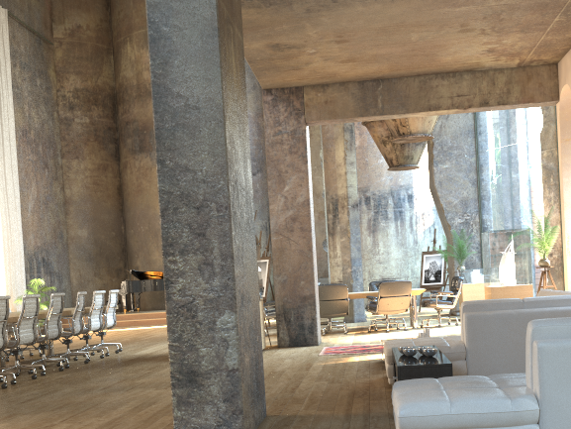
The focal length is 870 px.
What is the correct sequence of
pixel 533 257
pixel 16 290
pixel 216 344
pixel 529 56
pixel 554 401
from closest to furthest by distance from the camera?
pixel 554 401 → pixel 216 344 → pixel 529 56 → pixel 16 290 → pixel 533 257

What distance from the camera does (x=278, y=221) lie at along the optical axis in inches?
515

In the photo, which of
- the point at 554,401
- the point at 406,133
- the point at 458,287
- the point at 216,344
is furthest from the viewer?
the point at 406,133

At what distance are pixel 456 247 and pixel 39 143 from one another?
13.3 meters

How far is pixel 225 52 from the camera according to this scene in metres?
5.62

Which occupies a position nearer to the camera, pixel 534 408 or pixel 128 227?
pixel 534 408

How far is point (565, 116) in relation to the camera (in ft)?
42.1

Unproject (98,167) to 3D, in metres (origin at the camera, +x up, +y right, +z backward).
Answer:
(1.47, -6.02, -28.25)

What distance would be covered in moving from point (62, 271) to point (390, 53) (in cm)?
1764

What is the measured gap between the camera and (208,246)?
5.35 metres

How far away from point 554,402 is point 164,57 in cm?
305

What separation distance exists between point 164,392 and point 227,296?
10.4ft

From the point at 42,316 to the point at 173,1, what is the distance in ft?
22.6

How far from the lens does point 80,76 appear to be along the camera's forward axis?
28.2 metres

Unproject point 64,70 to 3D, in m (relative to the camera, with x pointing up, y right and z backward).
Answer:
(4.47, -6.95, -27.96)

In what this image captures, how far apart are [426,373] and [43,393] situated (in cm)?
451

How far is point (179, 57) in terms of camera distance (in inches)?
215

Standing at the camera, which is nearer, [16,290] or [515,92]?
[515,92]

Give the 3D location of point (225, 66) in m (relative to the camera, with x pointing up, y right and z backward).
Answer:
(0.91, -0.38, -5.57)

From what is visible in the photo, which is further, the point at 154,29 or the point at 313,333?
the point at 313,333

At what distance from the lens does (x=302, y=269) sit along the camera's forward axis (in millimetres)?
12987

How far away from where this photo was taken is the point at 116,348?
15093 mm

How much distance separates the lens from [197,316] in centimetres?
533
